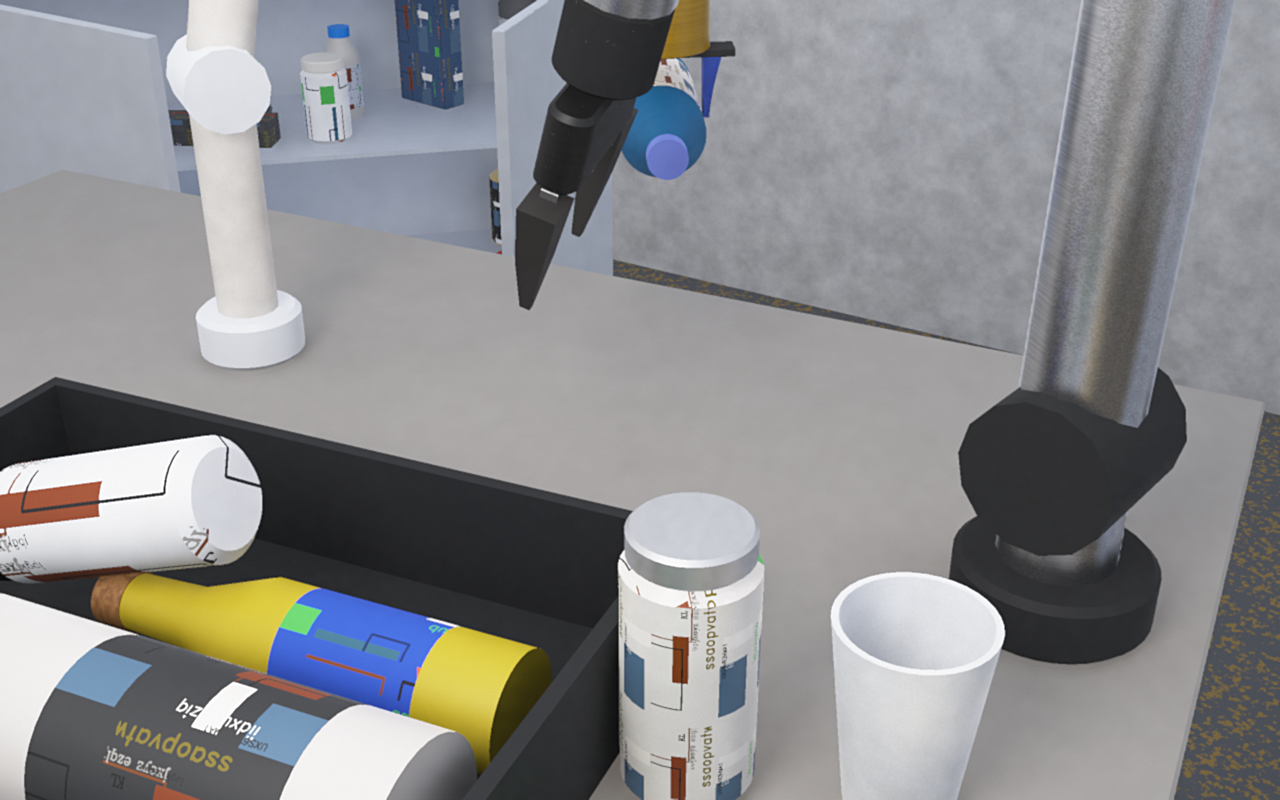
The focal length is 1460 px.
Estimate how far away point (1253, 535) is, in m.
2.423
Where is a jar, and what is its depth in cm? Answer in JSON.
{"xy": [128, 511], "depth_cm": 66.1}
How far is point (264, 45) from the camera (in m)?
2.126
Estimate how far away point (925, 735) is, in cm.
59.4
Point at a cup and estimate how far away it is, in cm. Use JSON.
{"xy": [905, 708], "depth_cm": 58.7}
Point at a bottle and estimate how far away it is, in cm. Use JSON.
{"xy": [667, 125], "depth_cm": 105.8}
